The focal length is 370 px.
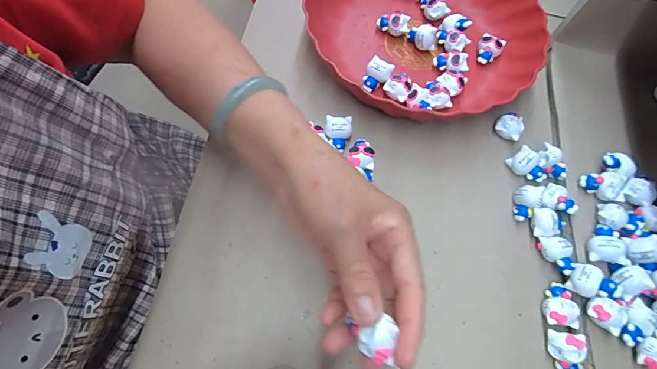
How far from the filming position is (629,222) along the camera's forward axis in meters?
0.321

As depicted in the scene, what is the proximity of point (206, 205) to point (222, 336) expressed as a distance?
0.366ft

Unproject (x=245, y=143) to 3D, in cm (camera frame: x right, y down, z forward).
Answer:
(-5.9, -2.9, 26.7)

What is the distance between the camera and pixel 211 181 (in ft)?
1.133

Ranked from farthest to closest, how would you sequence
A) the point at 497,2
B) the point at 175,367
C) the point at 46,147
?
the point at 497,2 > the point at 175,367 > the point at 46,147

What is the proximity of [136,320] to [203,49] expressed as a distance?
224mm

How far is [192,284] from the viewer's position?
1.000ft

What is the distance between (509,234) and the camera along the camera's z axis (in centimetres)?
34.2

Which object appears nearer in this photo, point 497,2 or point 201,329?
point 201,329

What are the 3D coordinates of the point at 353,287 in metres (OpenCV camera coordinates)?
(0.014, 0.058, 0.210)

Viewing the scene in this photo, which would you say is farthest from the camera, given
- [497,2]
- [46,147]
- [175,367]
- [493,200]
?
[497,2]

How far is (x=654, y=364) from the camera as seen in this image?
0.905ft

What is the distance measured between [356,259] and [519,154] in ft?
0.765

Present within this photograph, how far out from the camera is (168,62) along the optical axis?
0.290 meters

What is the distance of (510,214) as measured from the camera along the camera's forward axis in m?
0.348

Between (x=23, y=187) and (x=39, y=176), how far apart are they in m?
0.010

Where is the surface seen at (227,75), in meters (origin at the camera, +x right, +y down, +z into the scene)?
(-0.074, -0.079, 0.274)

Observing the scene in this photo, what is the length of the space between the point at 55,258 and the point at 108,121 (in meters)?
0.090

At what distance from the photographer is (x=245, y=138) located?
0.266m

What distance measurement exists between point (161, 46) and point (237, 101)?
88mm

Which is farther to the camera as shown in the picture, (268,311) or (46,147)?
(268,311)

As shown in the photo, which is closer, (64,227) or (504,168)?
(64,227)

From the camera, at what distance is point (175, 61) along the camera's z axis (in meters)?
0.287
